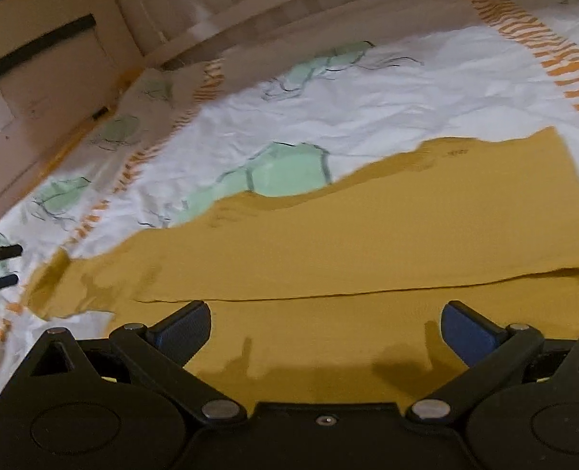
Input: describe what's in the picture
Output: A black gripper with dark blue pads faces a mustard-yellow piece of fabric, possibly a garment, lying on a white sheet with green and orange patterns.
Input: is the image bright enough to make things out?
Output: Yes, the light is soft and the main surfaces are clearly visible.
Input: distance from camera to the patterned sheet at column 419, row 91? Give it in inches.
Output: 16 in
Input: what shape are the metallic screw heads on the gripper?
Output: They look round, appearing as flattened ovals from this angle.
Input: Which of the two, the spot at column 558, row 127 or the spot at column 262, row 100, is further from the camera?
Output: the spot at column 262, row 100
